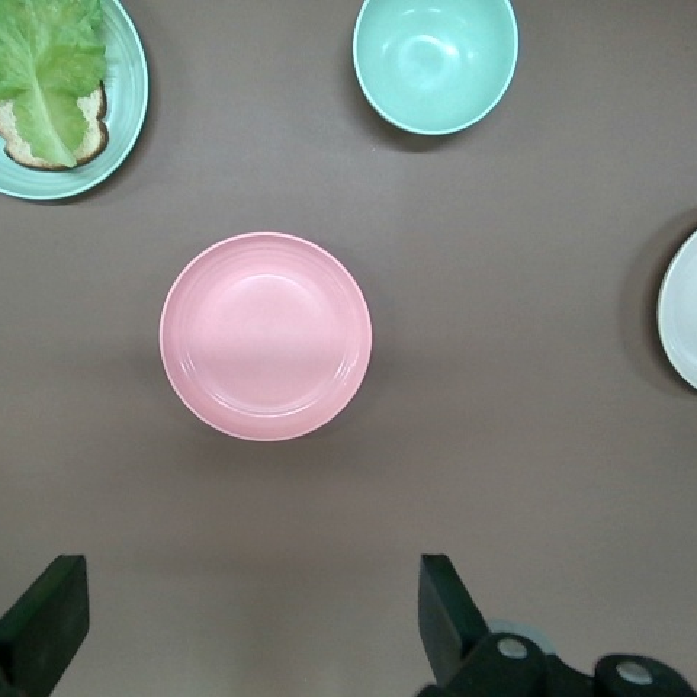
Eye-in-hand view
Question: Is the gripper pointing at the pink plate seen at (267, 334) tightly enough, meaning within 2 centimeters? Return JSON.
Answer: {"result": false}

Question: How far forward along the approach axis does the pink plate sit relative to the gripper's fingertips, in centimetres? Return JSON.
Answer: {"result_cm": 38.7}

